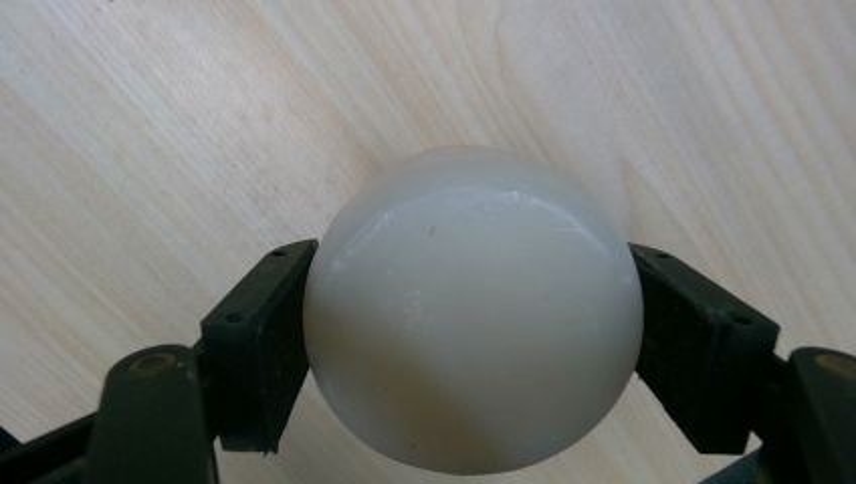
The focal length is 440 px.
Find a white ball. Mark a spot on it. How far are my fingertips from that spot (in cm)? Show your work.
Where the fingertips would meet: pixel (462, 267), depth ≈ 11.2 cm
White ball: pixel (473, 307), depth ≈ 7.5 cm
Ahead = object depth - fingertip depth = 7.5 - 11.2 = -3.7 cm
Right of the fingertips ≈ -0.1 cm
Down from the fingertips ≈ 0.5 cm
Total distance = √(ahead² + right² + down²) = √((-3.7)² + (-0.1)² + 0.5²) = 3.7 cm
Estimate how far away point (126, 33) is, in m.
0.14
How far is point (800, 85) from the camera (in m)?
0.15
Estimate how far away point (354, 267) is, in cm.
7.5
